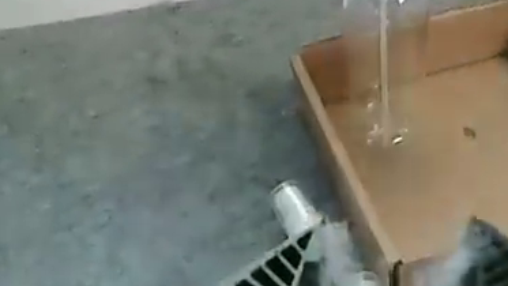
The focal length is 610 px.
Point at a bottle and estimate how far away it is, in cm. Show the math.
Position in the image: (387, 3)
Edges: (343, 7), (428, 7)
Apparent size = 428 - 343 = 85 px
Actual size ≈ 4.1 cm
Depth = focal length × actual size / apparent size = 610 × 4.1 / 85 = 29.4 cm
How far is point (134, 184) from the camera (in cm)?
33.3
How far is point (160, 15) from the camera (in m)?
0.451
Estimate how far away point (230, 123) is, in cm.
36.6
